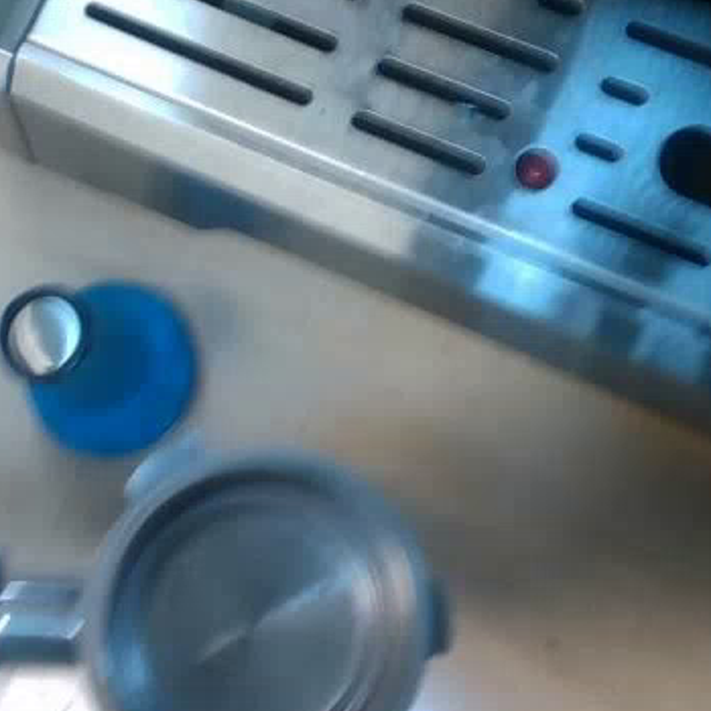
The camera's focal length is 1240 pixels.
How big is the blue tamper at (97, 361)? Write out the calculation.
Physical size ~ 5.0 cm
Endpoints: (97, 285), (97, 454)
Apparent size = 454 - 285 = 169 px
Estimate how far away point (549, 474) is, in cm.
35.0
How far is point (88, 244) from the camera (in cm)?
37.7
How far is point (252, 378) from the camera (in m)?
0.364
